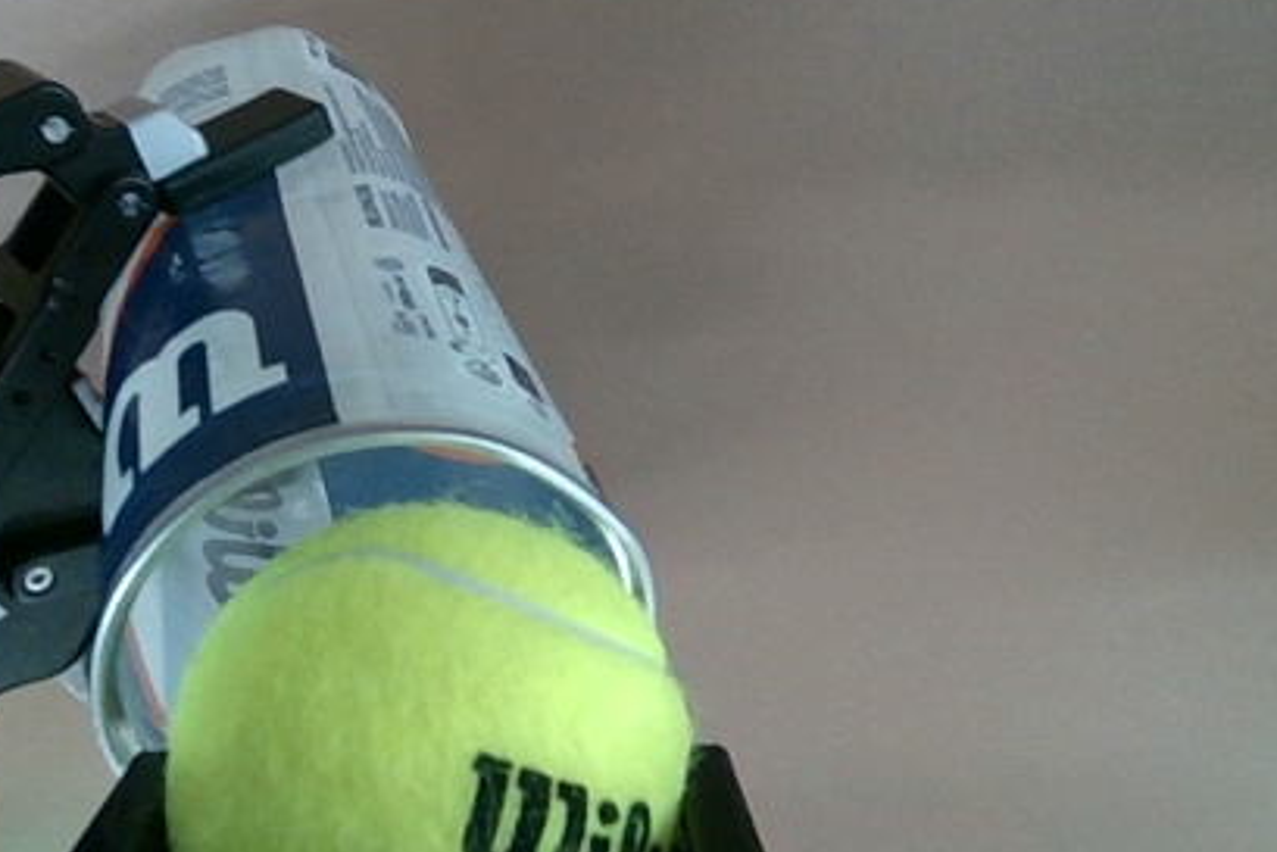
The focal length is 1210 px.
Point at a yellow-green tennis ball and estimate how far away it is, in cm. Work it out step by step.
Location: (429, 728)
Opposite edges: (170, 803), (679, 803)
Size in pixels = 679 - 170 = 509 px
Real size: about 5.6 cm
Distance from the camera = focal length * real size / size in pixels = 1210 * 5.6 / 509 = 13.3 cm
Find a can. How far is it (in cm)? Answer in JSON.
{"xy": [320, 366], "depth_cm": 17.6}
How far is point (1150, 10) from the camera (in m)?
0.334
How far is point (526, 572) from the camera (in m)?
0.139
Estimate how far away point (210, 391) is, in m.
0.177
